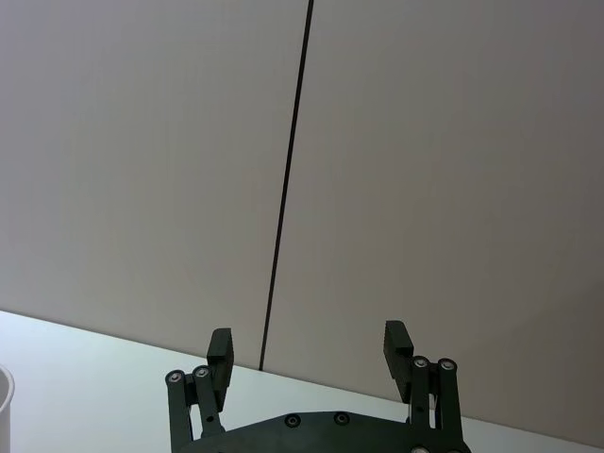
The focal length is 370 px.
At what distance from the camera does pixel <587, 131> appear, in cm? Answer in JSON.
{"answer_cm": 29.3}
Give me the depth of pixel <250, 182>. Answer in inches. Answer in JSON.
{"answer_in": 14.3}
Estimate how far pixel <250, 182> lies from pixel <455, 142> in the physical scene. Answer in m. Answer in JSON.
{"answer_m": 0.189}
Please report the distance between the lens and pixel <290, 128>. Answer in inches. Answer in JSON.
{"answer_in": 13.3}
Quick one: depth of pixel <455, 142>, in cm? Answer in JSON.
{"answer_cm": 31.6}
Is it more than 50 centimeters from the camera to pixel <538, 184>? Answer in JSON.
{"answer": false}
